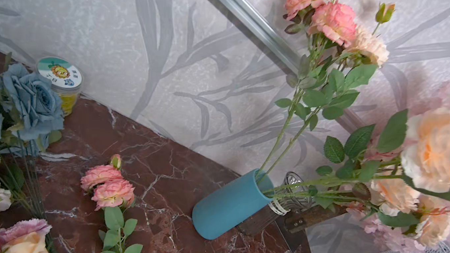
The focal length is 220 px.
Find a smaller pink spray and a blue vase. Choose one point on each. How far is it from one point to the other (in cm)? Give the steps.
Smaller pink spray: at (335, 20), depth ≈ 35.4 cm
Blue vase: at (230, 204), depth ≈ 49.4 cm
Offset in the image plane ≈ 34.3 cm
Depth offset = 49.4 − 35.4 = 14.0 cm
Distance = √(offset in the image plane² + depth offset²) = √(34.3² + 14.0²) = 37.0 cm
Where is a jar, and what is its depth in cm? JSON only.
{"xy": [60, 78], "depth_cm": 44.6}
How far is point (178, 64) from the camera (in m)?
0.55
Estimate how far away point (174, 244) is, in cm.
51.4
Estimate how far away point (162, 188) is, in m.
0.57
